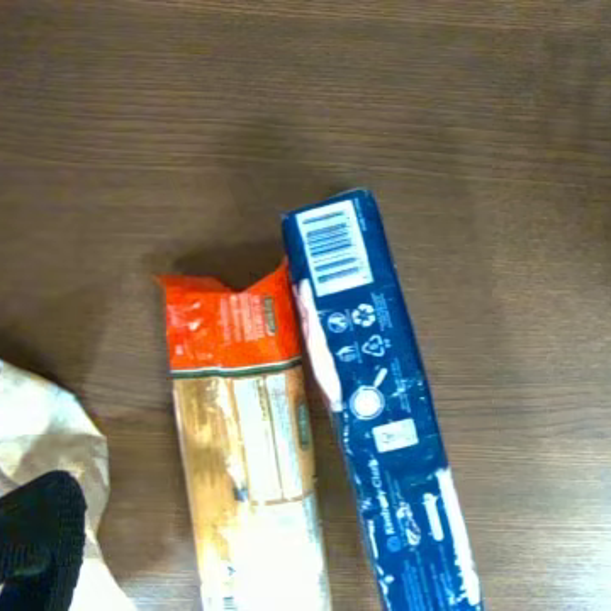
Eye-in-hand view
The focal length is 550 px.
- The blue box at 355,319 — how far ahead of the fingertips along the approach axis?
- 7.4 inches
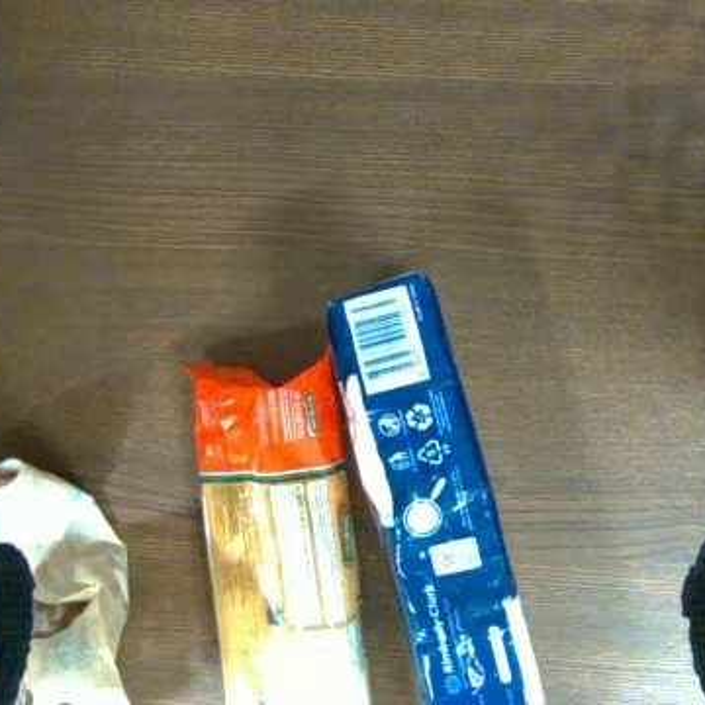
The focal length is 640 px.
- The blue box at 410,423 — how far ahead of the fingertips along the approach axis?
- 7.1 inches
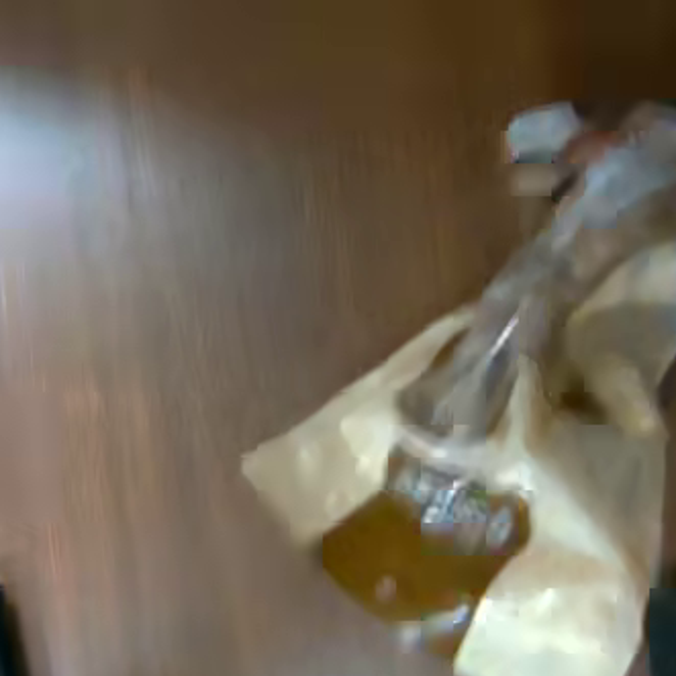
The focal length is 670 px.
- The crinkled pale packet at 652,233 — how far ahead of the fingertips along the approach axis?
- 6.2 inches
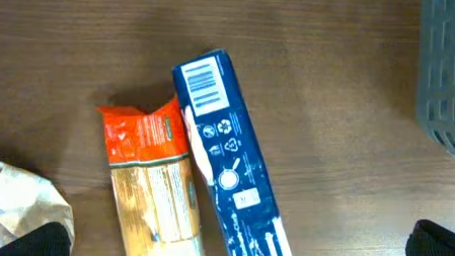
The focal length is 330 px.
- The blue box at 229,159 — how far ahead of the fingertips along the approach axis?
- 6.9 inches
